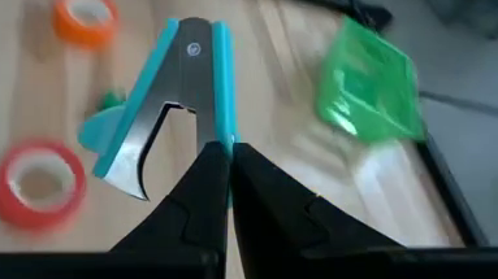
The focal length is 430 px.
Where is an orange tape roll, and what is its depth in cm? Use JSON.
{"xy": [85, 20], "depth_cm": 40.2}
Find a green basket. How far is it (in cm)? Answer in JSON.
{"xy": [382, 97], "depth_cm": 56.0}
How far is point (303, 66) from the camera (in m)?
0.55
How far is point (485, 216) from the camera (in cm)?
197.0
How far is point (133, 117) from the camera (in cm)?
13.5
